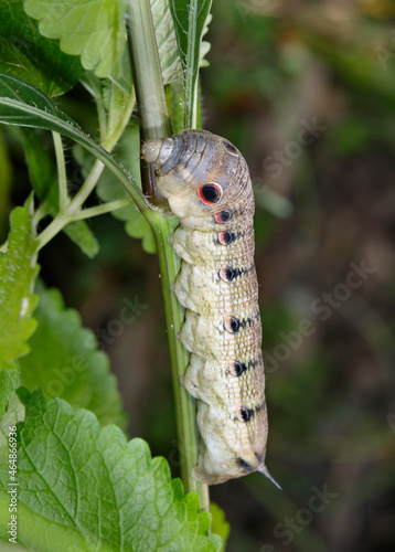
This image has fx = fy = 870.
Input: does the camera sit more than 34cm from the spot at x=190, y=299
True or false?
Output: False.
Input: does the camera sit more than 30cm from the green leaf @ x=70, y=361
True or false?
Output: False.
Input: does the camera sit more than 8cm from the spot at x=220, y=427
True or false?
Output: True.
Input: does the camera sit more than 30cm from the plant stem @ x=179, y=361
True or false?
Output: False.
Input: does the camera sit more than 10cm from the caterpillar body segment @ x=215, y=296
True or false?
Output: True.
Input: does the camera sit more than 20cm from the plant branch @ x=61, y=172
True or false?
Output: False.
